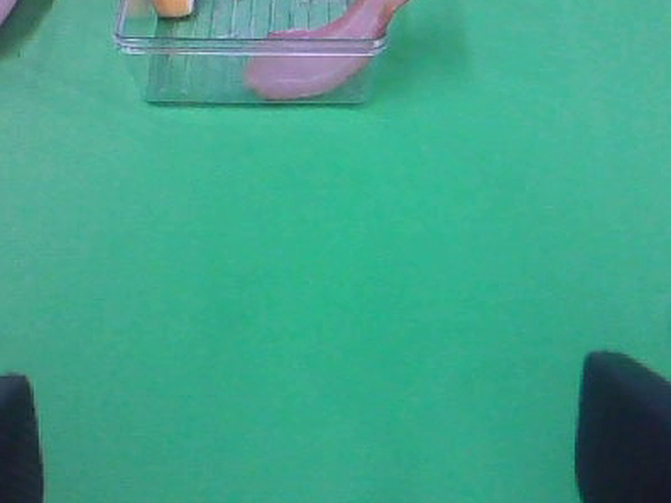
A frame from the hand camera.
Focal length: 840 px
Q1. Identify whichever of the spot at pixel (289,363) and the spot at pixel (345,24) lies farther from the camera. Format: JSON
A1. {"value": "spot at pixel (345,24)"}

Q2. Along the viewing direction, how far away is the spot at pixel (666,200), in centimeters? Format: JSON
A2. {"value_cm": 40.1}

Q3. depth of the spot at pixel (621,118)
In centimeters, please. Format: JSON
A3. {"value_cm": 42.7}

Q4. I want to know how far the spot at pixel (38,250) is from the camera. In centimeters, please. Format: JSON
A4. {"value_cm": 37.8}

Q5. Let me know the depth of the spot at pixel (316,321). In centimeters, please. Format: JSON
A5. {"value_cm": 36.2}

